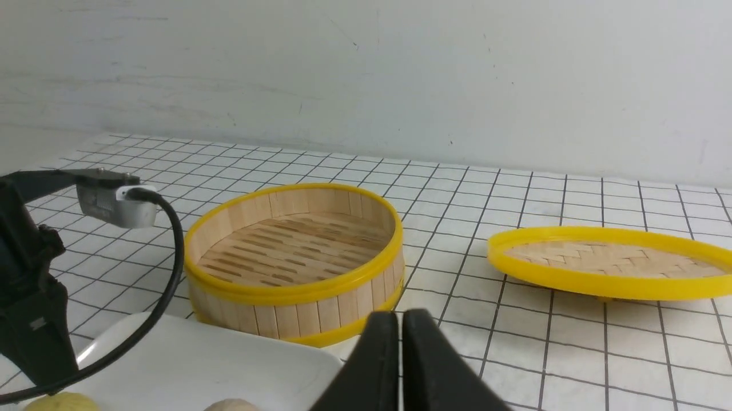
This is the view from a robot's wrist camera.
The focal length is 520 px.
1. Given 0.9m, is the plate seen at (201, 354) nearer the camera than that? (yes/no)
Yes
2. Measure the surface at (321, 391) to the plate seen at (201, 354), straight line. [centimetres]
11.9
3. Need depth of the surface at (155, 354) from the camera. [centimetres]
45.3
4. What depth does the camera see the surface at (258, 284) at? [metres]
0.489
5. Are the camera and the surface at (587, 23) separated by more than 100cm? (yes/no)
No
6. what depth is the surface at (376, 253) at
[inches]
20.6
